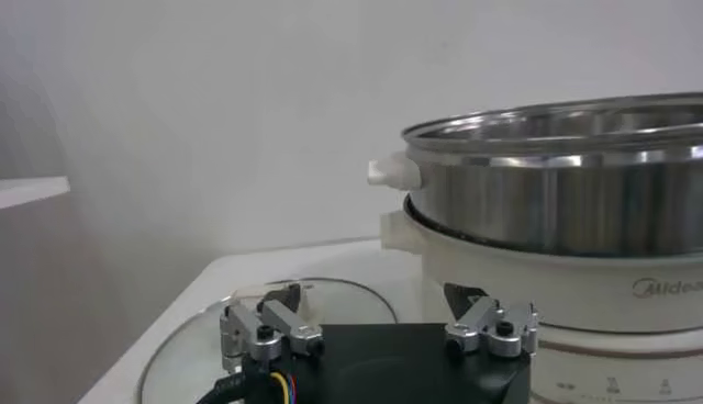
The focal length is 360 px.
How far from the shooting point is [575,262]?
0.710ft

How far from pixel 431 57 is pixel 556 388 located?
50.9 centimetres

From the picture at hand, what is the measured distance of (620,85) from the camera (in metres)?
0.590

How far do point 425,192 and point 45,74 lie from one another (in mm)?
732

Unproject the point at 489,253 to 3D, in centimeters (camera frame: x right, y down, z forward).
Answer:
(9.2, 3.3, 24.8)

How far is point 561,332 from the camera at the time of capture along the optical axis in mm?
242

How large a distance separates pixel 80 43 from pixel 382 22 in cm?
52.1

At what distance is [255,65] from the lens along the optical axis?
61.5 centimetres

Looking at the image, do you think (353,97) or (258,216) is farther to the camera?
(258,216)

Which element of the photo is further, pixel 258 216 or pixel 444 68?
pixel 258 216

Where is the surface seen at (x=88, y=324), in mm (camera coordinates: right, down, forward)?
(-588, 262, 788)

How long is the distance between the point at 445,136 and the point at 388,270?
9.41 inches

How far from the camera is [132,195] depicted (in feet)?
2.279

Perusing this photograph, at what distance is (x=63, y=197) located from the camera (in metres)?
0.703

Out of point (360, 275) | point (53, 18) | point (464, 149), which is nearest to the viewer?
point (464, 149)

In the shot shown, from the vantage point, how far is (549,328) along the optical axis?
24.5 cm

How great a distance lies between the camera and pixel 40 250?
741 millimetres

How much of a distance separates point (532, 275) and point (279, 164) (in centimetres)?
51.1

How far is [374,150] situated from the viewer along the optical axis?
0.647m

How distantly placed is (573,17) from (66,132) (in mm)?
907

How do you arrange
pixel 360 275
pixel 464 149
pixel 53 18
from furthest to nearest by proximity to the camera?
pixel 53 18
pixel 360 275
pixel 464 149

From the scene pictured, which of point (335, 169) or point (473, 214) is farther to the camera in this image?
point (335, 169)

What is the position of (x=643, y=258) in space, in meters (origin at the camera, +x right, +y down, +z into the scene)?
(0.164, 0.030, 0.203)
